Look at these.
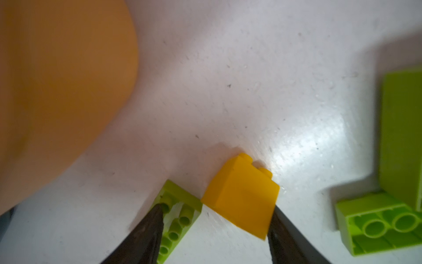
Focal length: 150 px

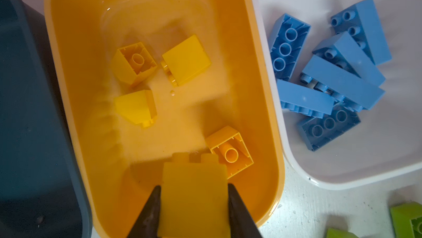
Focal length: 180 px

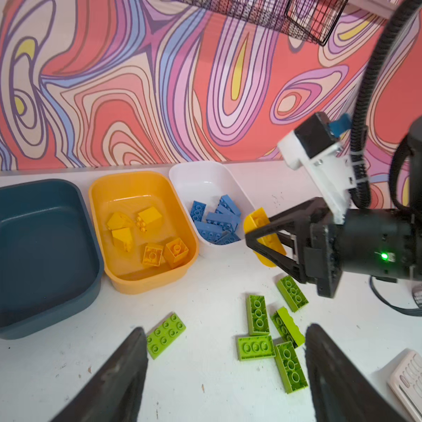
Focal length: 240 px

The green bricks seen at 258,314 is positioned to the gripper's right.
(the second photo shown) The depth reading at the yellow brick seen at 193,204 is 8.0 centimetres.
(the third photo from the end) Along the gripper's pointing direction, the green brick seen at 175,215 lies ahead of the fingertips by 0.6 centimetres.
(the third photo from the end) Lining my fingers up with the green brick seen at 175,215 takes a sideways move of 2.4 centimetres to the left.
